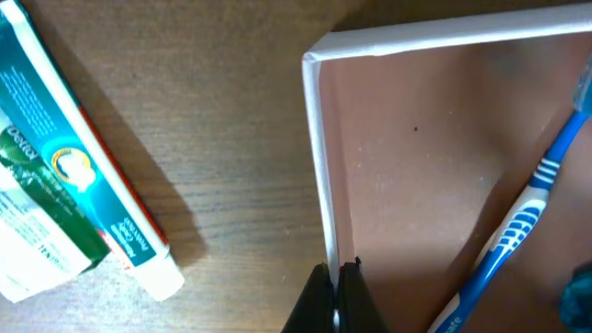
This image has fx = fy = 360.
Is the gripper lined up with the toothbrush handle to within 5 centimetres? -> No.
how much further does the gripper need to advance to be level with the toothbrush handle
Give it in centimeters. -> The remaining forward travel before the fingers are even with the toothbrush handle is 6.9 centimetres.
